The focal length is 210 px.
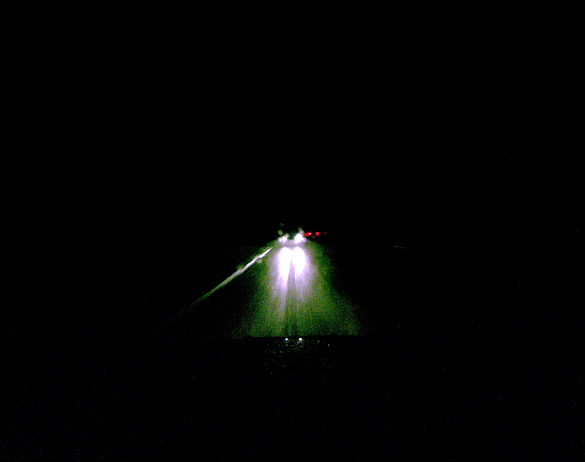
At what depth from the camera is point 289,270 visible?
877cm

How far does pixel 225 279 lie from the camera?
678 centimetres

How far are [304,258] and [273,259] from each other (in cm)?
192

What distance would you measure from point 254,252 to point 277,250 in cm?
403

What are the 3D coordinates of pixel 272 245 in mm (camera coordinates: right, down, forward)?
(-2295, 1279, 22225)

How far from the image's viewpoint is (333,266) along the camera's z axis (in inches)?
363

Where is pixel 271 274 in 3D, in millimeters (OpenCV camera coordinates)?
(-854, 1623, 8083)

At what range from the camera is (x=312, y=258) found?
12352 mm

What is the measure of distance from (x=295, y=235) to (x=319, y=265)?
13932 millimetres

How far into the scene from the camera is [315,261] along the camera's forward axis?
1093 cm

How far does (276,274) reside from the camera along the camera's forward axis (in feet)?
26.5

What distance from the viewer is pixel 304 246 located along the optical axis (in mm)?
21083

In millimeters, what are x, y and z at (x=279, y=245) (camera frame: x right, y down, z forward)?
(-1660, 1426, 24544)

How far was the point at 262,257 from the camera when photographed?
44.1 feet

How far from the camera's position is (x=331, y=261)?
10.8 m
